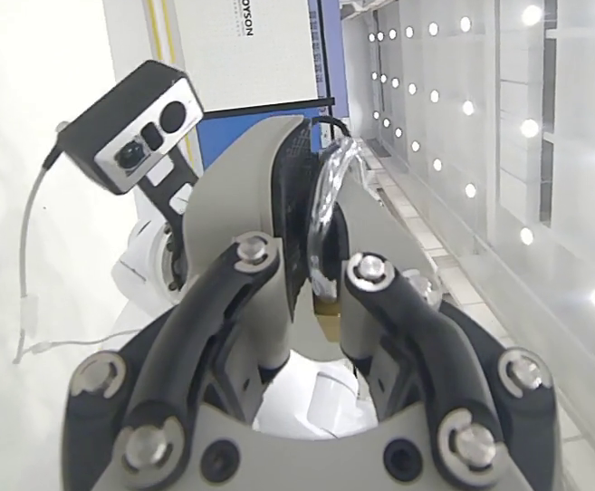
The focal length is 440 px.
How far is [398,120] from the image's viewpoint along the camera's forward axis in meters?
8.147

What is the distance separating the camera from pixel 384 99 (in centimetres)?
794.5

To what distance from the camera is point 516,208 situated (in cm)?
633.8

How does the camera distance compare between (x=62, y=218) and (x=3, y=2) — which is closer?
(x=3, y=2)

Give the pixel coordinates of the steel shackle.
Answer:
[333,178]

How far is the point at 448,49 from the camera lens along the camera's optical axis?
6.698 metres

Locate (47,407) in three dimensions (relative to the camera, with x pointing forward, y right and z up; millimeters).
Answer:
(476, -251, -161)

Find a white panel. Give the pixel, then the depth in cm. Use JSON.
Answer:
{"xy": [242, 10], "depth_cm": 294.3}

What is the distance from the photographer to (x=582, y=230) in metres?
5.358

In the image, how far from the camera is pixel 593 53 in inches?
175.31

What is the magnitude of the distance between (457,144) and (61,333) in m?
7.548

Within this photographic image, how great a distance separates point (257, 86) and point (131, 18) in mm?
1016

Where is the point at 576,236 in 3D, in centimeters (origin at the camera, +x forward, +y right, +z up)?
(546.3, 364.3, 7.9)

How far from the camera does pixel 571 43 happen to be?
184.04 inches

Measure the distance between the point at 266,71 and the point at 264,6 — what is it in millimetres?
467

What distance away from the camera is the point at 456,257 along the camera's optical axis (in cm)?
766.7

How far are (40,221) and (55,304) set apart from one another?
93mm
